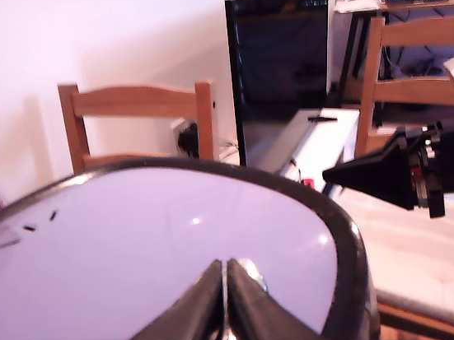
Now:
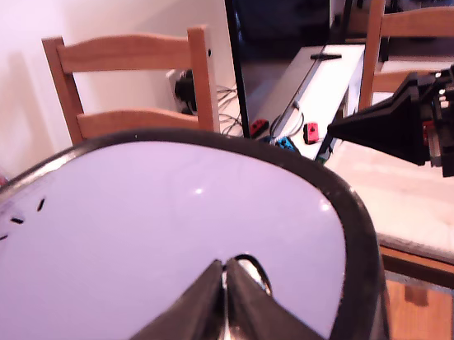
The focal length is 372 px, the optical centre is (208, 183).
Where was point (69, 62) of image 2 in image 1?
[82, 106]
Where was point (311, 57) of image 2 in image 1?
[309, 118]
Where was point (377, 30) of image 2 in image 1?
[371, 95]
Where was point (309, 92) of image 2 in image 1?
[306, 150]
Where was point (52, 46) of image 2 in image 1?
[66, 91]
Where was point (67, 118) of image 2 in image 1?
[73, 158]
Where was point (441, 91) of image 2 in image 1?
[427, 142]
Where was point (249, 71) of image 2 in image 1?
[249, 129]
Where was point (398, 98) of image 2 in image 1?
[388, 147]
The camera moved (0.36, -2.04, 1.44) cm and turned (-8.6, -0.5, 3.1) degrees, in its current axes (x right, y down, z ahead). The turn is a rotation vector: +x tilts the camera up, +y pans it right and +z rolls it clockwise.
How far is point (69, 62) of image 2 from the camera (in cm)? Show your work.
Match in image 1: (82, 106)
Lens distortion: small
With the camera's turn undone = (82, 106) rotated by (8.6, 0.5, -3.1) degrees = (75, 53)
Parallax in y = 53 - 62 = -9 px, too small to triangulate
Depth by eye ≈ 69.3 cm
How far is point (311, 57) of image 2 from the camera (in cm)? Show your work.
Match in image 1: (309, 118)
Lens distortion: small
With the camera's turn undone = (309, 118) rotated by (8.6, 0.5, -3.1) degrees = (311, 52)
Parallax in y = 52 - 57 = -5 px, too small to triangulate
Depth by eye ≈ 138.9 cm
